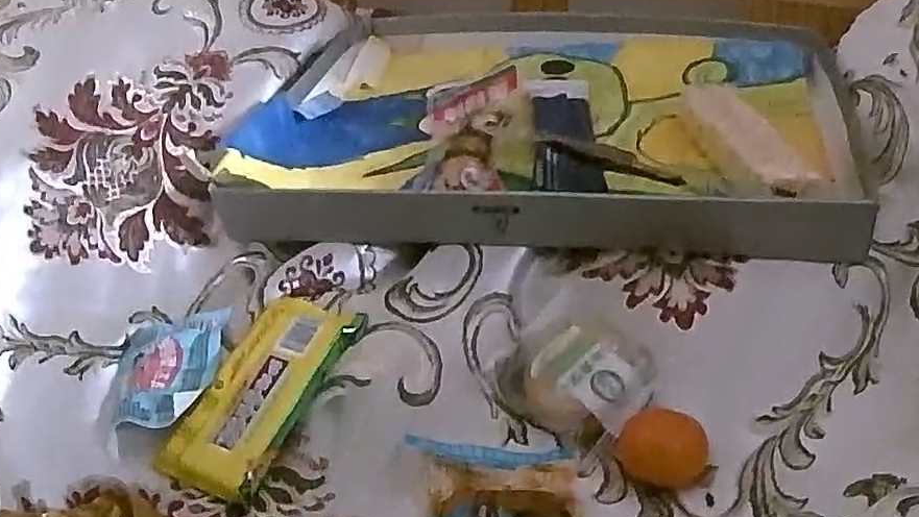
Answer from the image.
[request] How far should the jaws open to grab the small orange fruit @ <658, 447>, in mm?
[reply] Best guess: 37 millimeters.
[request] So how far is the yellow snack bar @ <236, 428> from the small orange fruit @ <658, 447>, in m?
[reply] Estimated: 0.181 meters.
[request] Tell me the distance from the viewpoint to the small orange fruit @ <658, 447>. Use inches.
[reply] Estimated at 11.8 inches.
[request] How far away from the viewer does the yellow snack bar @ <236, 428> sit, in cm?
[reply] Its depth is about 31.9 centimeters.
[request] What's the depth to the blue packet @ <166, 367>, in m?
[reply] Close to 0.343 meters.
